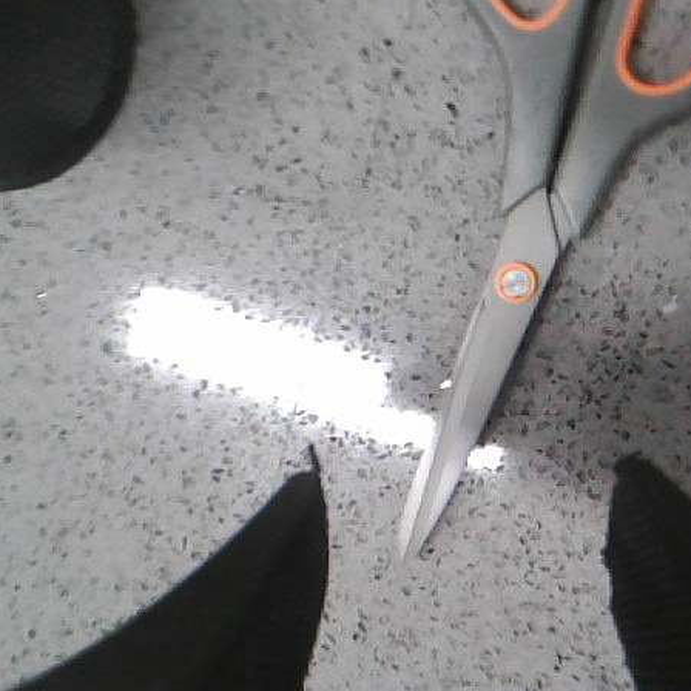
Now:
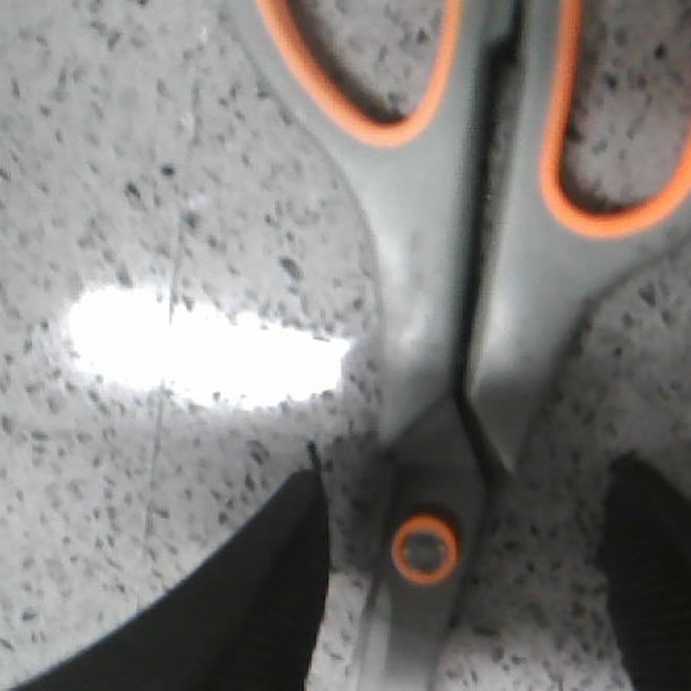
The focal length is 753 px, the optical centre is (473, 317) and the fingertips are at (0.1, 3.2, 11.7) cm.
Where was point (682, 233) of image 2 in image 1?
out of view
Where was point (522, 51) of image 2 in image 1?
out of view
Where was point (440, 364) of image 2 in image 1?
[540, 165]
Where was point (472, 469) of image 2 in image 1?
[551, 236]
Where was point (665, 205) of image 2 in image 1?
[688, 80]
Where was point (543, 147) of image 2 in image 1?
[619, 39]
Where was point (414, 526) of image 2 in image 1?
[509, 268]
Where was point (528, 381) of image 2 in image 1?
[594, 180]
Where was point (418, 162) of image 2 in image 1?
[544, 41]
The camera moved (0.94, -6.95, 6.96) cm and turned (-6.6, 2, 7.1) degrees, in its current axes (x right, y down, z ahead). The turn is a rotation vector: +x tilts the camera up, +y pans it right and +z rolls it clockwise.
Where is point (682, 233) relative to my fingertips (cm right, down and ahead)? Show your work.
Same point in image 1: out of view, so can't triangulate
Depth ≈ 11.3 cm
Right of the camera = (x − centre x) × depth ÷ focal length = (682 − 473) × 11.3 ÷ 753 = 3.1 cm
Down from the camera = (y − centre y) × depth ÷ focal length = (233 − 317) × 11.3 ÷ 753 = -1.3 cm
From the fingertips = (right, down, depth) − fingertips = (3.1, -1.3, 11.3) − (0.1, 3.2, 11.7) = (3.0, -4.5, -0.4) cm
Between the fingers? no
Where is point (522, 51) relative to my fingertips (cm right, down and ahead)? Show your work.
Same point in image 1: out of view, so can't triangulate
Depth ≈ 11.1 cm
Right of the camera = (x − centre x) × depth ÷ focal length = (522 − 473) × 11.1 ÷ 753 = 0.7 cm
Down from the camera = (y − centre y) × depth ÷ focal length = (51 − 317) × 11.1 ÷ 753 = -3.9 cm
From the fingertips = (right, down, depth) − fingertips = (0.7, -3.9, 11.1) − (0.1, 3.2, 11.7) = (0.6, -7.1, -0.6) cm
Between the fingers? no
